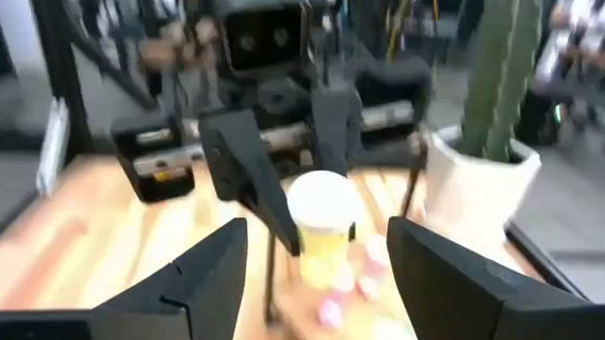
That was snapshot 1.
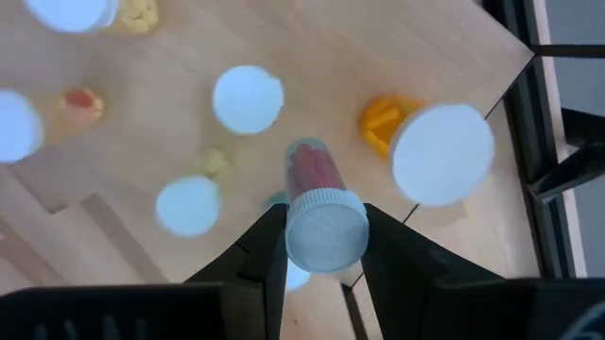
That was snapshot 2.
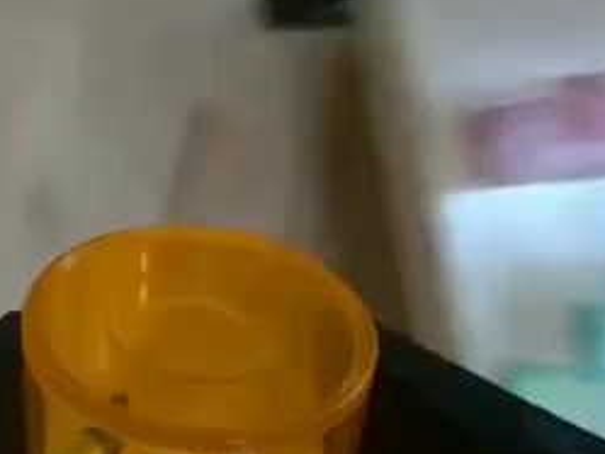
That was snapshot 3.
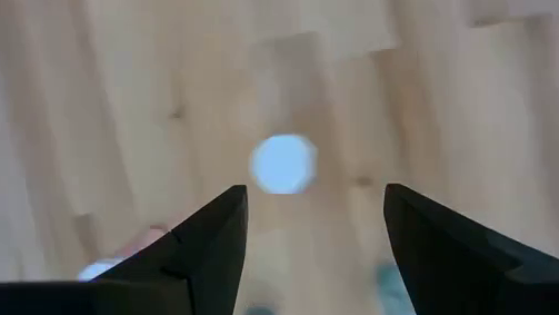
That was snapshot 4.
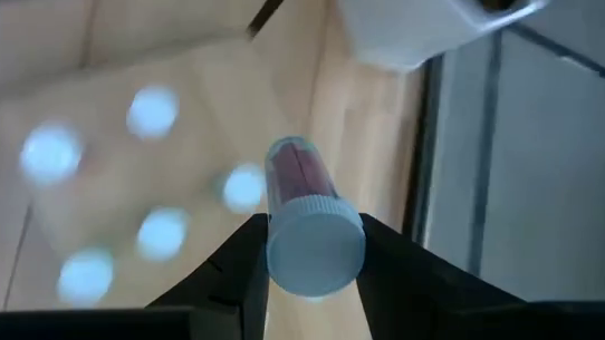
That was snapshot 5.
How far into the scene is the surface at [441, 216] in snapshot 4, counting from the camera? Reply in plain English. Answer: About 3.3 in from the camera.
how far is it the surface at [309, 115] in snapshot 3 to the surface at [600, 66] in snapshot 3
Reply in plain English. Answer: Somewhere around 4.3 in.
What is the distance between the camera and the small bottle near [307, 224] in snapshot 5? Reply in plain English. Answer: Depth: 3.5 in.
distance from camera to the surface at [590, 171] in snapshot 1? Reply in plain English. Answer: Somewhere near 111.8 in.
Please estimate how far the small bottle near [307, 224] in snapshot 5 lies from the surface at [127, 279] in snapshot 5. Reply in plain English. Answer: ~8.7 in
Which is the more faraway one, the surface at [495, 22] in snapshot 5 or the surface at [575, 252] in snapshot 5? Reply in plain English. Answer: The surface at [575, 252] in snapshot 5 is deeper.
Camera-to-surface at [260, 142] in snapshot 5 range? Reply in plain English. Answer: Its depth is about 11.9 in.
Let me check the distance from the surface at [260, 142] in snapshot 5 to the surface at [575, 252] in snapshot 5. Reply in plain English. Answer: I get 90.2 in.
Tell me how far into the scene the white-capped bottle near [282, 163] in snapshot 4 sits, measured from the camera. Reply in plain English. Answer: Its depth is about 6.3 in.
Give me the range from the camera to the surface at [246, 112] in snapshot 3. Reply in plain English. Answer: The depth is 9.4 in.
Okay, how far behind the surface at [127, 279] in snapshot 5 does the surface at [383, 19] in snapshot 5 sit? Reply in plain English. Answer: Roughly 3.2 in.
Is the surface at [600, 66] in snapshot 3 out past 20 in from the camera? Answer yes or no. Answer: No
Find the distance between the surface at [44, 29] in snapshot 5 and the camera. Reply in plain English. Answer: The camera is 10.8 in from the surface at [44, 29] in snapshot 5.
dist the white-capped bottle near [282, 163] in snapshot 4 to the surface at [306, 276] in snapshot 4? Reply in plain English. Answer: Around 3.8 in, point to point.
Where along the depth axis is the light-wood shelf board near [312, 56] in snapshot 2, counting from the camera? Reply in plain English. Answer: The light-wood shelf board near [312, 56] in snapshot 2 sits about 6.8 in away.
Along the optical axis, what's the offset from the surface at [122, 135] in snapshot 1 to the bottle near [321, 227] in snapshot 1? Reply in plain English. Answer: -2.5 in, approximately.
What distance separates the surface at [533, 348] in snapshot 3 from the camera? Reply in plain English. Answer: Roughly 10.0 in from the viewpoint.
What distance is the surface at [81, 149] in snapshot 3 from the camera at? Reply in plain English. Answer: Roughly 7.6 in.
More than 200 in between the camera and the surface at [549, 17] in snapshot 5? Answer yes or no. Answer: No
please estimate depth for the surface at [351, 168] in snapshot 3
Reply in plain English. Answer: 10.6 in from the camera.
